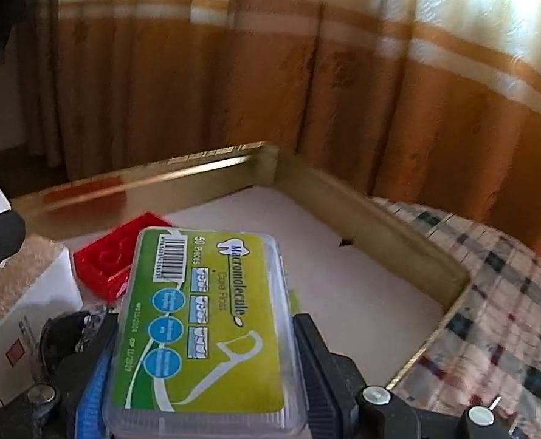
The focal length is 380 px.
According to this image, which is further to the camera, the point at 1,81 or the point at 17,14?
the point at 1,81

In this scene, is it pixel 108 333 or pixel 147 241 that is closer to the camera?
pixel 108 333

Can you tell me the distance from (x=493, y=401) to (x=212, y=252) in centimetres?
21.0

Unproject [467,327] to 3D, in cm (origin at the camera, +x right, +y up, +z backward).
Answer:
(15.1, -7.8, -24.5)

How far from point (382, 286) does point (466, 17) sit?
1.718 feet

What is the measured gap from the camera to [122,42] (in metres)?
0.906

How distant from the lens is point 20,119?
138.3cm

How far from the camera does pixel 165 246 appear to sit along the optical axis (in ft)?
0.399

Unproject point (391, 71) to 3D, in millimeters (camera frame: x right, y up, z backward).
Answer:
(212, 245, -575)

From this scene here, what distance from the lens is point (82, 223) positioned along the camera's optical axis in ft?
0.722

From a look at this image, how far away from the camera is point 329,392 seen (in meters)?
0.079

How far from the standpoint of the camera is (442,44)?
20.21 inches

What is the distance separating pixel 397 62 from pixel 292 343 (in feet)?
1.936

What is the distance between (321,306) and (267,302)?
0.404 feet

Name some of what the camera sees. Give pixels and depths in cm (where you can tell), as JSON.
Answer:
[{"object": "gold-rimmed tray", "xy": [378, 221], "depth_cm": 25.9}, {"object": "clear floss-pick box", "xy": [208, 330]}]

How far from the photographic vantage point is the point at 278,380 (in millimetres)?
90

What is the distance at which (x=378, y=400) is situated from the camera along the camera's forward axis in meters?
0.074

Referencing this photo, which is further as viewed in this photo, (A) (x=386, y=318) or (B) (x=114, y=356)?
(A) (x=386, y=318)
